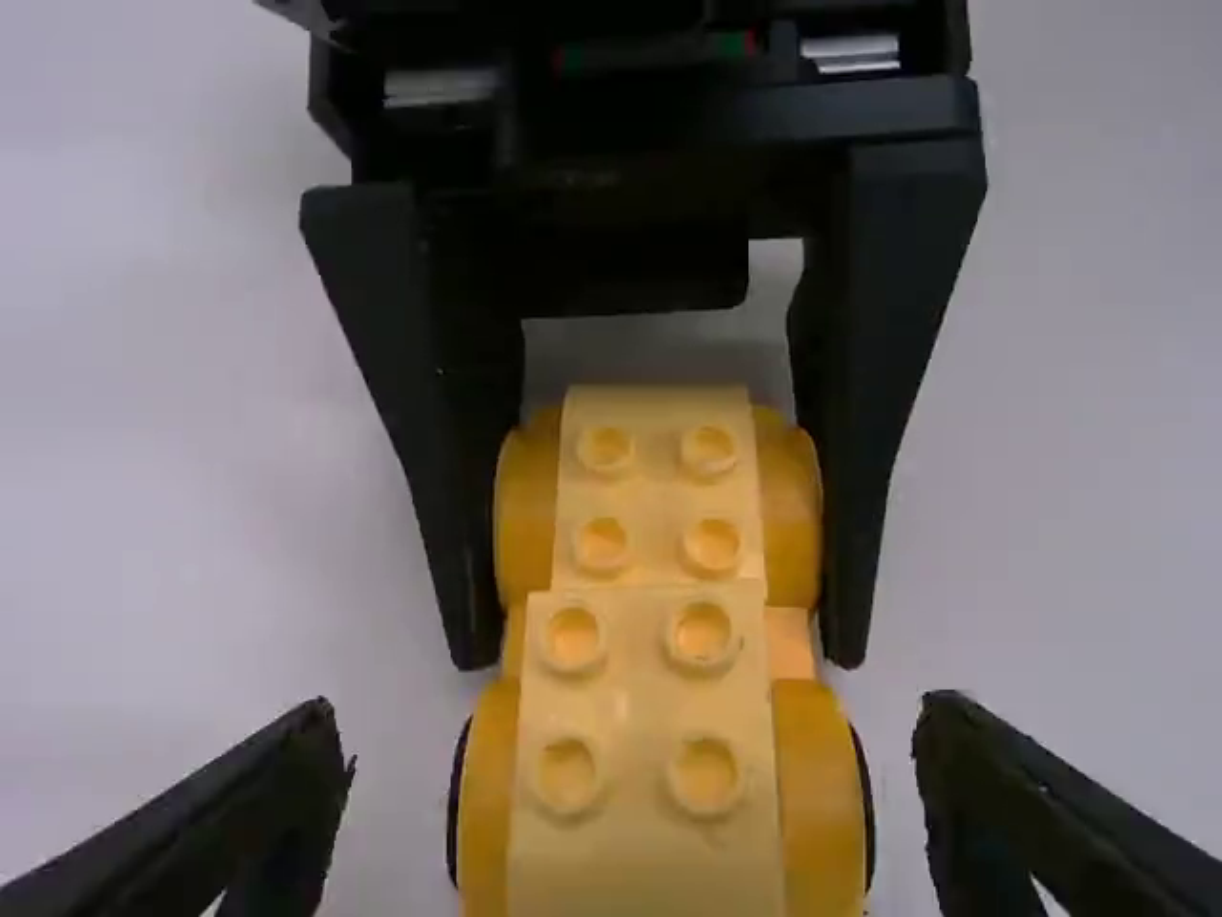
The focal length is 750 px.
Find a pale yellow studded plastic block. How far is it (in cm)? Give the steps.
Pixel: (646, 816)
Edges: (518, 748), (772, 748)
Apparent span = 772 − 518 = 254 px
Real span ≈ 3.2 cm
Depth = focal length × real span / apparent span = 750 × 3.2 / 254 = 9.4 cm
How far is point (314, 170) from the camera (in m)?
0.216
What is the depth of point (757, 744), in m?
0.094
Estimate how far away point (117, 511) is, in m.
0.159
